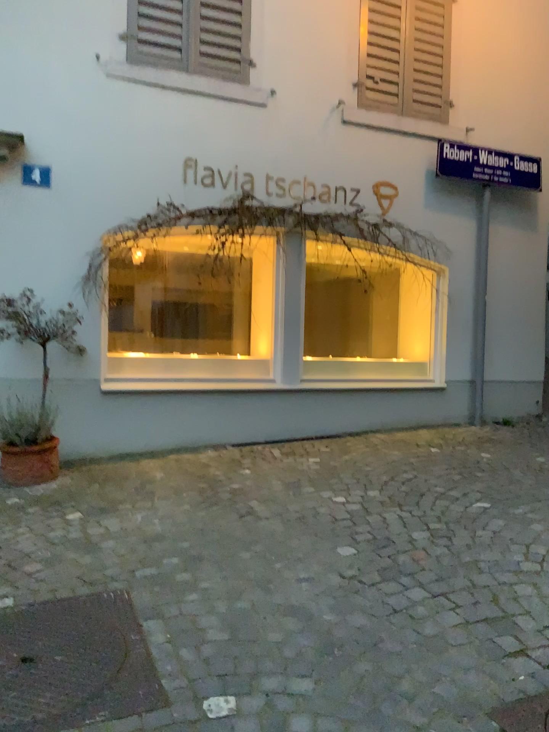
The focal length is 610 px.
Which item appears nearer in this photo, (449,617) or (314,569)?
(449,617)

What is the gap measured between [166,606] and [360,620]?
0.77 m

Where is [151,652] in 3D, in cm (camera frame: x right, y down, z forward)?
(-43, 103, 212)

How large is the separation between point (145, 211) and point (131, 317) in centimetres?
85

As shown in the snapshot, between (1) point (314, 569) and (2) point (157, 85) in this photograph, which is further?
(2) point (157, 85)

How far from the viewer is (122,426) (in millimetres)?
4766

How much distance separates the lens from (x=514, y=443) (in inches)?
194

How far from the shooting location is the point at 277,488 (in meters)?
3.85

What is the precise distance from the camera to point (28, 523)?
10.7 feet

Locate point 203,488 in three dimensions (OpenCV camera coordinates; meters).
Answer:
(-0.44, 0.83, 3.84)

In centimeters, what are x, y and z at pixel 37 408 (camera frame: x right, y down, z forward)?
(-162, 35, 415)

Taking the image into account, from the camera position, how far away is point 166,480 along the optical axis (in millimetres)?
3994

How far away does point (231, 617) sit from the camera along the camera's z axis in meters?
2.35

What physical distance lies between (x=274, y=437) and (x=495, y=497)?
6.27ft

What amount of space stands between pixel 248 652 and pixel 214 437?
283 cm

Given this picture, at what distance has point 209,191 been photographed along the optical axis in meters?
4.90

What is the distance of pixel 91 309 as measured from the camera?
184 inches

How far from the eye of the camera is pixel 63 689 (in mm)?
1931

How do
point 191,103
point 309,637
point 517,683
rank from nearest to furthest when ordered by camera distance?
point 517,683 < point 309,637 < point 191,103

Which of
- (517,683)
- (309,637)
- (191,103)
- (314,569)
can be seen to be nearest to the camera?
(517,683)

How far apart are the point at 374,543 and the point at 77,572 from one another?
55.8 inches

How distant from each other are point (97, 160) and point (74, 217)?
47 centimetres
